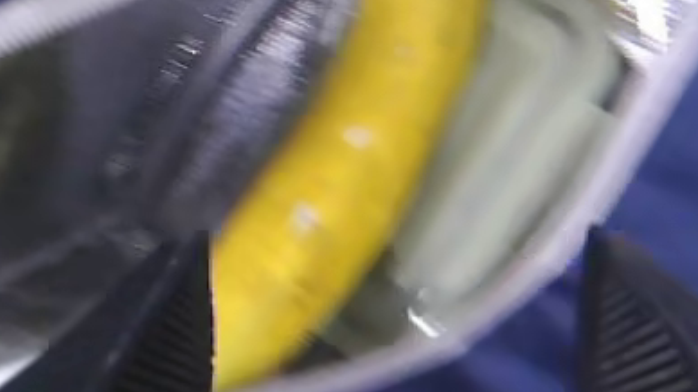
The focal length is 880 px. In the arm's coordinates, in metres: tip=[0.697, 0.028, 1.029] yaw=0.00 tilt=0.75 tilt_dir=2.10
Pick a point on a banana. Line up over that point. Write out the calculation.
Banana: at (358, 124)
Where the gripper would land: (645, 291)
Offset right in the image ≈ -0.065 m
Offset up in the image ≈ 0.049 m
Image right, in the arm's axes = (cos(yaw), sin(yaw)) = (cos(0.00), sin(0.00)) = (1.000, 0.000)
Image up, in the arm's axes = (-sin(yaw), cos(yaw)) = (0.000, 1.000)
Move = offset right · image right + offset up · image up = -0.065 · (1.000, 0.000) + 0.049 · (0.000, 1.000) = (-0.065, 0.049) m
New position = tip + move = (0.697, 0.028) + (-0.065, 0.049) = (0.632, 0.077) m
Distance to move = √((-0.065)² + 0.049²) = 0.081 m
Lined up to begin with (within 0.02 m)? 0.081 ≥ 0.02, so no
